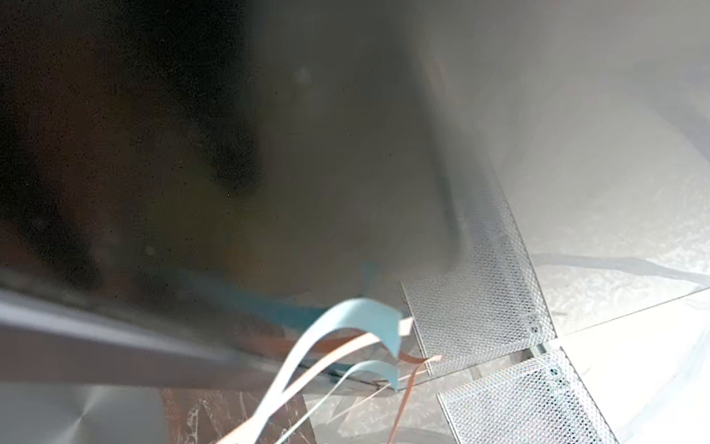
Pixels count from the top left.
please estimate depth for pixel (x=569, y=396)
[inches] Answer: Maybe 30.4 in.
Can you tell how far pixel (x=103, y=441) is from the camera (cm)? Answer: Somewhere near 26.9 cm.
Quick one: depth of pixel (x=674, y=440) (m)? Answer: 0.757 m from the camera.
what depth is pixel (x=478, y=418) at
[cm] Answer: Its depth is about 80.7 cm.
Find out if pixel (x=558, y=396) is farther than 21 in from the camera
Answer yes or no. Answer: Yes
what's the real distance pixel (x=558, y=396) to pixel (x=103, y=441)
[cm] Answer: Around 69.3 cm.
